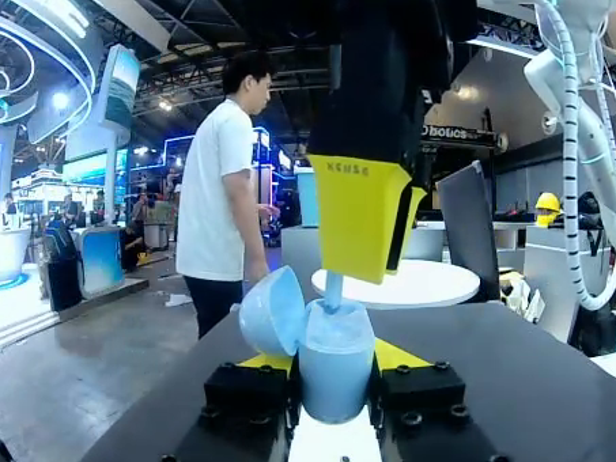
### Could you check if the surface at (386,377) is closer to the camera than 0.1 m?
Yes.

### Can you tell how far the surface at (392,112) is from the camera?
Estimated at 0.065 m.

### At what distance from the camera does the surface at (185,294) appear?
3.015 m, roughly.

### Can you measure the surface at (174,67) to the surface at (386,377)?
~6.792 m

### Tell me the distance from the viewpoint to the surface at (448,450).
Maybe 0.049 m.

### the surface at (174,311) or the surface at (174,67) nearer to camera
The closer one is the surface at (174,311).

